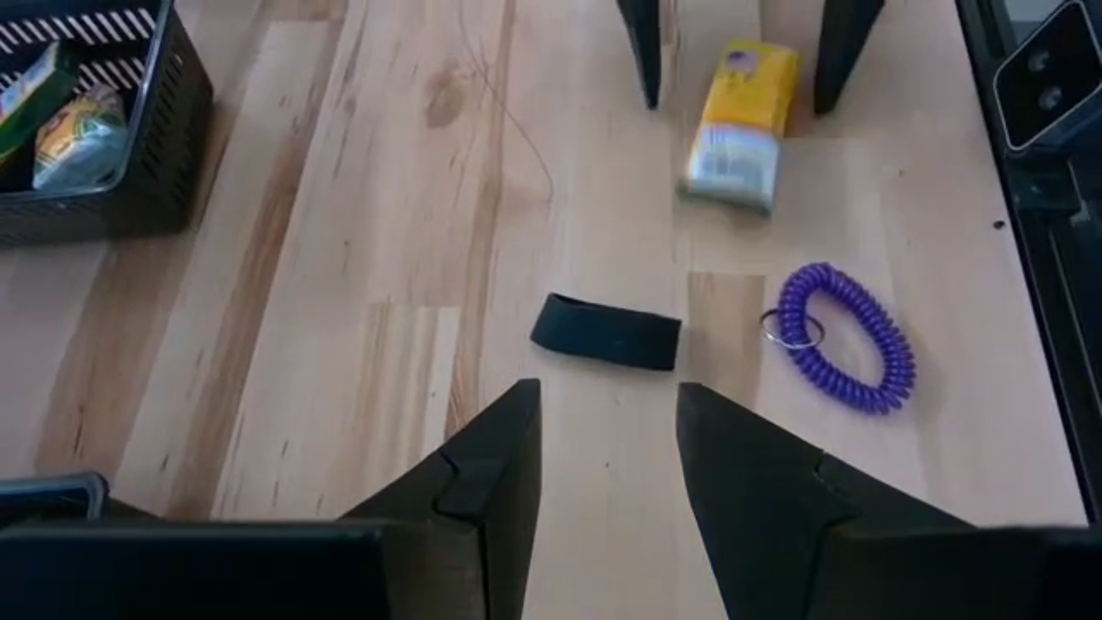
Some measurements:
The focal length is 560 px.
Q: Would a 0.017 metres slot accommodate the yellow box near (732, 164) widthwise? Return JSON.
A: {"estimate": false}
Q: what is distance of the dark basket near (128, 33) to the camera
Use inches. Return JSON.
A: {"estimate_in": 10}
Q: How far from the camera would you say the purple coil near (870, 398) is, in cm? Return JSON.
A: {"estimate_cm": 20}
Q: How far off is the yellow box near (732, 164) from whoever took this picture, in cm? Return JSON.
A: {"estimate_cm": 23}
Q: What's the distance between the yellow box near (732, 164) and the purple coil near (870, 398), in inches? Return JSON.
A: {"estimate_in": 4}
